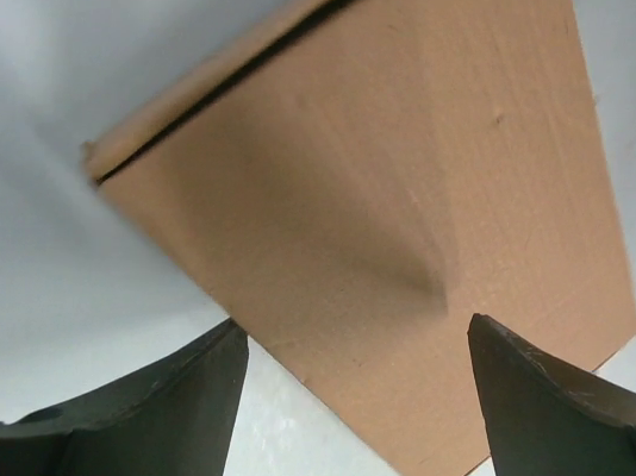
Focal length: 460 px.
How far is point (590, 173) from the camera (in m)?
0.15
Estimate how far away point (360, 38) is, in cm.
10.5
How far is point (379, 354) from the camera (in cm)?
14.4
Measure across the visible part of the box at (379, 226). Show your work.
Real size ≈ 12.6 cm
Opposite edges: (250, 333), (582, 59)
Apparent size = √((582 - 250)² + (333 - 59)²) = 430 px
